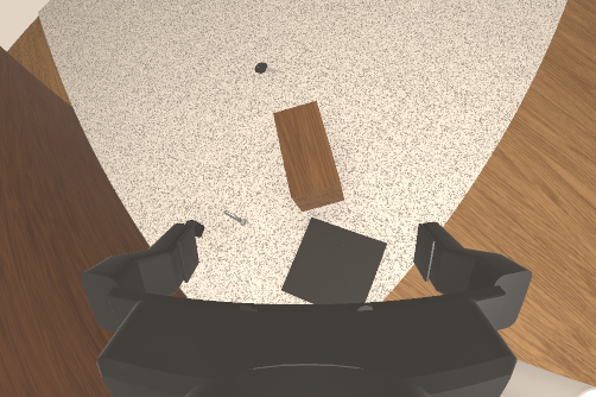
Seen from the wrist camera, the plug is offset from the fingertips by 6 inches to the left.
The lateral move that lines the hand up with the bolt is 4 inches to the left.
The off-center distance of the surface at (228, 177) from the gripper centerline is 5 inches to the left.
